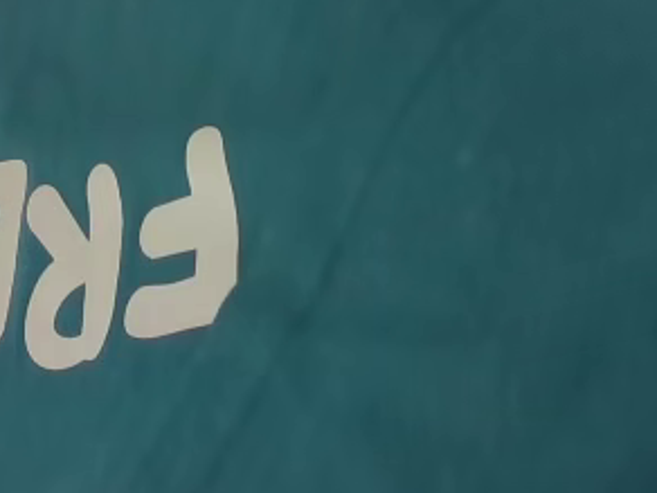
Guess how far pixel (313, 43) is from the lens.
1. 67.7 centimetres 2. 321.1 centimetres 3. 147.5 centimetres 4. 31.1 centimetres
4. 31.1 centimetres

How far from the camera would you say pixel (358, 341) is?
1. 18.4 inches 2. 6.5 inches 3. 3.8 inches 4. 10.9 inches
4. 10.9 inches

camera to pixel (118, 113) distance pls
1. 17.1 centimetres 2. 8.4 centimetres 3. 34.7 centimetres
3. 34.7 centimetres

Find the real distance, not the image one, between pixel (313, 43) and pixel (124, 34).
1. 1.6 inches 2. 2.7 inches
2. 2.7 inches

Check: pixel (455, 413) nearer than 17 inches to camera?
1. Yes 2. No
1. Yes

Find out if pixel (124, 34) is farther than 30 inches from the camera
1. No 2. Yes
1. No

